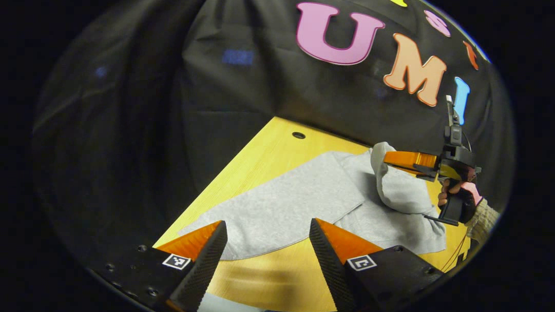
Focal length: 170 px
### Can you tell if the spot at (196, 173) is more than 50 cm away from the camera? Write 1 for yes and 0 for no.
1

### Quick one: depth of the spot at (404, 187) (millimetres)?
425 mm.

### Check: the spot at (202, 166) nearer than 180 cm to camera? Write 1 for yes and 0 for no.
1

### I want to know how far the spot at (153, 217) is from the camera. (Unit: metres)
0.504 m.

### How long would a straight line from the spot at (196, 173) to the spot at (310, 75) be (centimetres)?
72.6 cm.

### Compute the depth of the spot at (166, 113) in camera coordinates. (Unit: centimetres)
47.2 cm.

